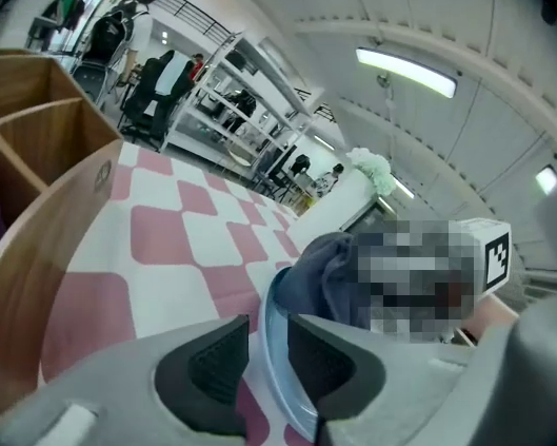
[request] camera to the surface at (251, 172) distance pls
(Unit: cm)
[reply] 296.6 cm.
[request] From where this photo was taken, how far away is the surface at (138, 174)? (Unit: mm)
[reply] 178 mm.
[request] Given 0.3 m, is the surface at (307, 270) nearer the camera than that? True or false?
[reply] True.
